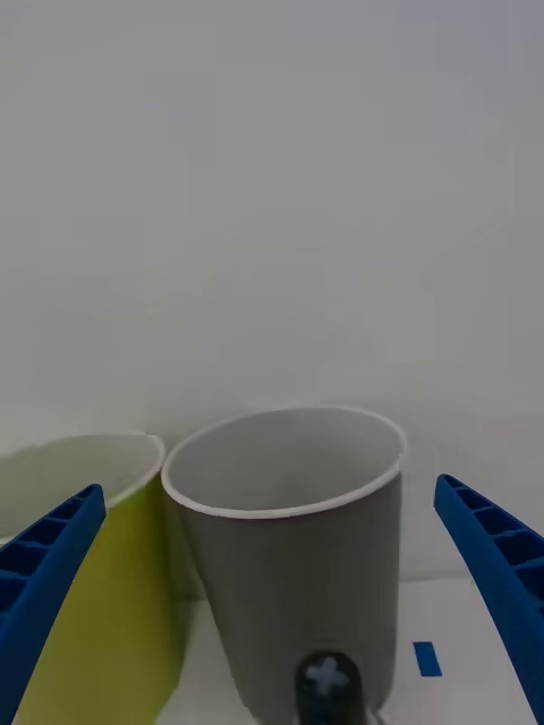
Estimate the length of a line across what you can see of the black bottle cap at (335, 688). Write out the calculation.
Actual size ~ 2.9 cm
Edges: (295, 688), (362, 688)
Size in the image = 362 - 295 = 67 px
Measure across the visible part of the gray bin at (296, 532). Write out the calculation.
Actual size ~ 16.4 cm
Edges: (196, 566), (398, 566)
Size in the image = 398 - 196 = 202 px
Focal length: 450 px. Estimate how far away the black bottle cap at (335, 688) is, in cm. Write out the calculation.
Distance from the camera = focal length * actual size / size in the image = 450 * 2.9 / 67 = 19.5 cm
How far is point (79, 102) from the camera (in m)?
0.400
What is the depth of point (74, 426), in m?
0.469
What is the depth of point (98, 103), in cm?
40.0
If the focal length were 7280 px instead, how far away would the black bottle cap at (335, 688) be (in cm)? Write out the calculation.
Distance from the camera = focal length * actual size / size in the image = 7280 * 2.9 / 67 = 315.1 cm
